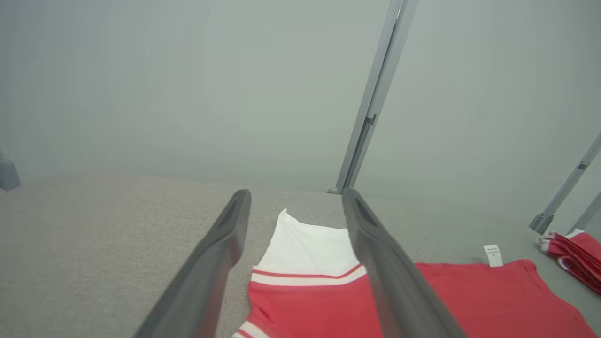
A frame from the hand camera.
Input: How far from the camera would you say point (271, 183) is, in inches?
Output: I'd estimate 29.6 in.
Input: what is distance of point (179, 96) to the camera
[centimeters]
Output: Looks like 59.9 cm.
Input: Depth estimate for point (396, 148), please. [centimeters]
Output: 78.0 cm.
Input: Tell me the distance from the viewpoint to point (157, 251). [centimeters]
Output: The camera is 26.2 cm from point (157, 251).
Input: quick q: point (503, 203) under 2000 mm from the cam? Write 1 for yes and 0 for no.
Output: 1
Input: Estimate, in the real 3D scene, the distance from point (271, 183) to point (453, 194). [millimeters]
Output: Estimated: 692 mm.
